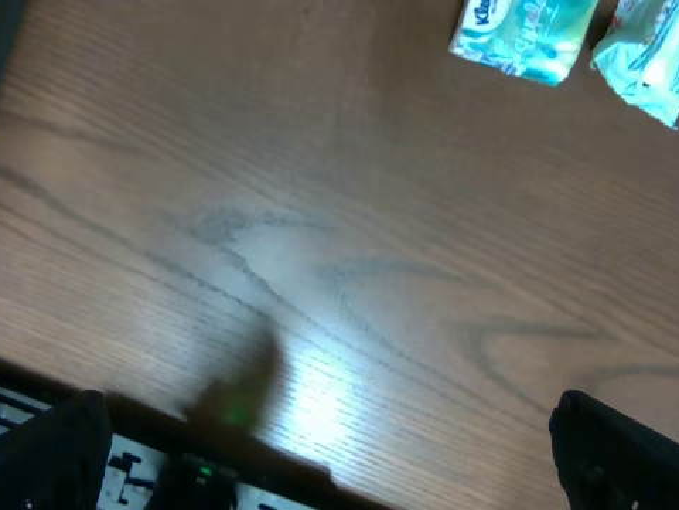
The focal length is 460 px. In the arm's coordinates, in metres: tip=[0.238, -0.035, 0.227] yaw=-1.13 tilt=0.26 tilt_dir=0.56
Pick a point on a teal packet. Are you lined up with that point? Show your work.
Teal packet: at (648, 51)
Spot straight below the gripper: (333, 238)
Gap right in the image ~ 0.176 m
Gap up in the image ~ 0.117 m
Image right, in the arm's axes = (cos(yaw), sin(yaw)) = (cos(-1.13), sin(-1.13)) = (0.427, -0.904)
Image up, in the arm's axes = (-sin(yaw), cos(yaw)) = (0.904, 0.427)
Move = gap right * image right + gap up * image up = 0.176 * (0.427, -0.904) + 0.117 * (0.904, 0.427) = (0.181, -0.109) m
Goal = tip + move = (0.238, -0.035) + (0.181, -0.109) = (0.419, -0.144) m
Length of the move = sqrt(0.181**2 + (-0.109)**2) = 0.211 m
Lined up (within 0.02 m)? 0.211 >= 0.02, so no
